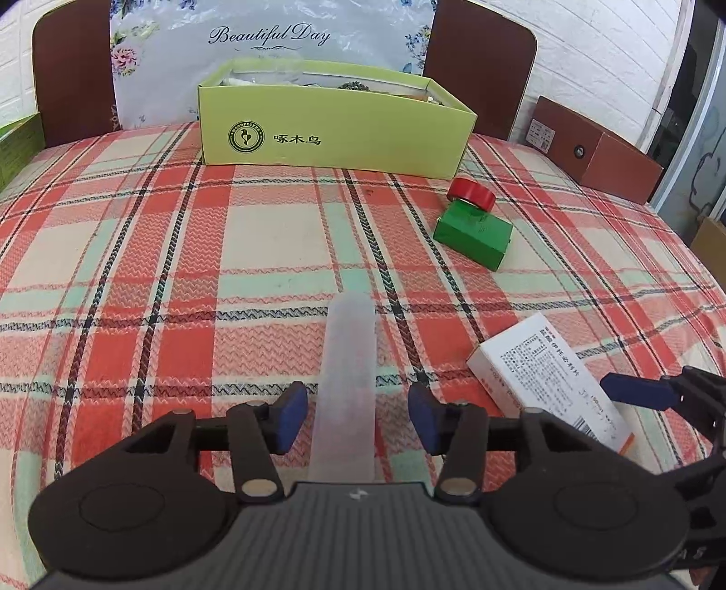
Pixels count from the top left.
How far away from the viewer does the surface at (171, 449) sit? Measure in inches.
About 2.8 in.
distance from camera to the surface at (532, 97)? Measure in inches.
Around 19.7 in.
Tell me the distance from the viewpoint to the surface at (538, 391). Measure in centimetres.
Roughly 16.4 cm from the viewpoint.
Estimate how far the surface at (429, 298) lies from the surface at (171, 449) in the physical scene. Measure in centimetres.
About 18.5 cm, straight-line.
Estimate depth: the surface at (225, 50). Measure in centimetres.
Roughly 34.3 cm.
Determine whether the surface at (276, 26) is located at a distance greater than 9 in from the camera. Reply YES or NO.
YES.
